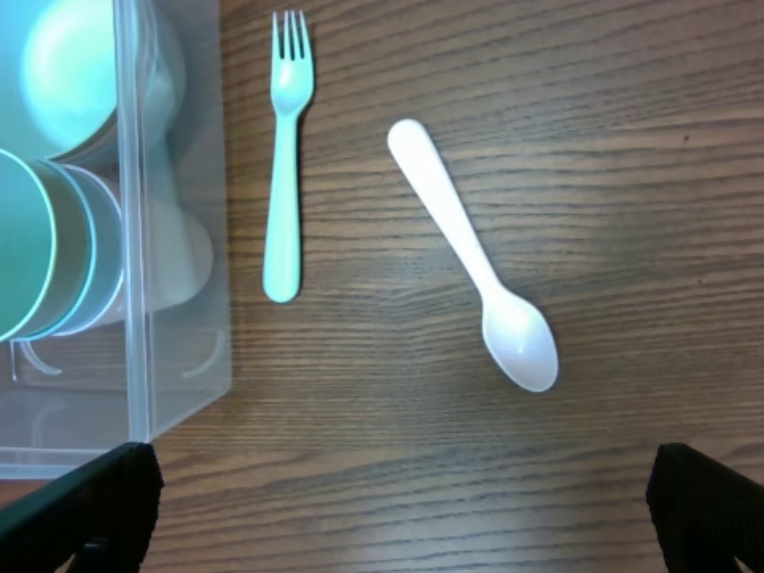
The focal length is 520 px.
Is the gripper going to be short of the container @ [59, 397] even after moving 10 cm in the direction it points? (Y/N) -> Y
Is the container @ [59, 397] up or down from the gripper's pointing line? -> down
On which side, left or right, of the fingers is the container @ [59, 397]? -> left
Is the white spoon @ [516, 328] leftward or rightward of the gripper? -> right
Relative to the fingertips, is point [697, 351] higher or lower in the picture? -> higher
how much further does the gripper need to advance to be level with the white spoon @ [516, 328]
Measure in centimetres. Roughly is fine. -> 16 cm
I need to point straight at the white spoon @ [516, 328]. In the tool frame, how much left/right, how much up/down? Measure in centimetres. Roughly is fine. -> right by 6 cm, then down by 6 cm
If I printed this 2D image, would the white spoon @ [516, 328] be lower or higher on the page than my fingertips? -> higher
